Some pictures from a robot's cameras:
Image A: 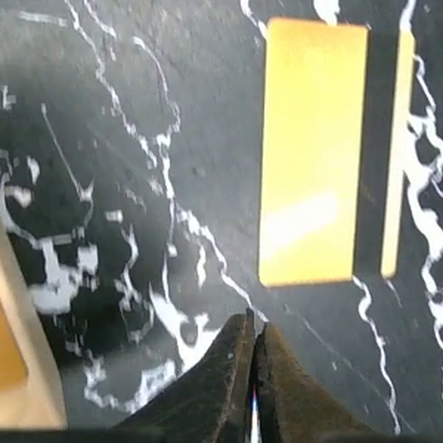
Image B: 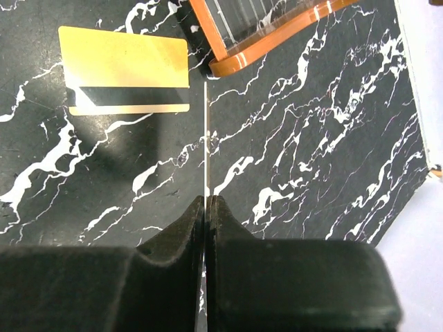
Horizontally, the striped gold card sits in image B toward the left.
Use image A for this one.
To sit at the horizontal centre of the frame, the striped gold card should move left.
